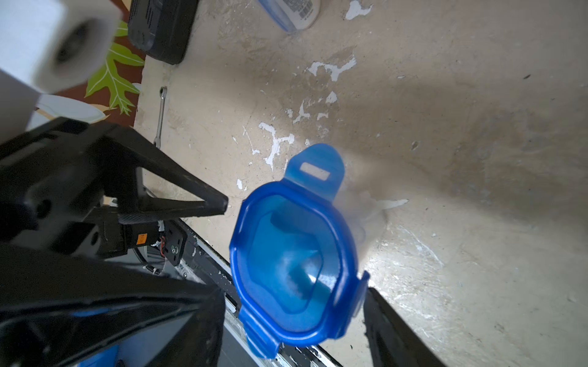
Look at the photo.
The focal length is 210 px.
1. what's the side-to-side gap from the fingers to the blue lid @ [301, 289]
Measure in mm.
4mm right
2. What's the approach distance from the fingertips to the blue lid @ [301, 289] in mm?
14mm
